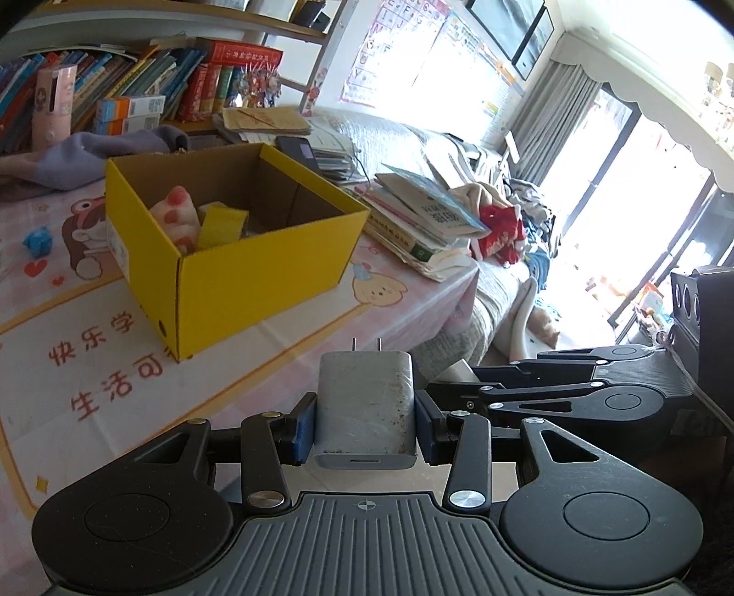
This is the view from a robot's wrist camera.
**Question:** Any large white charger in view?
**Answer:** yep

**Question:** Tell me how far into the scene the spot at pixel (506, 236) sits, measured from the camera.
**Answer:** 165 centimeters

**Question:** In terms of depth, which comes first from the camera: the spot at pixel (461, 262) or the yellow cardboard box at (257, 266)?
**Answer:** the yellow cardboard box at (257, 266)

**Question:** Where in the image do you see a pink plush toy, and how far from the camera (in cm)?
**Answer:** (176, 216), 32 centimeters

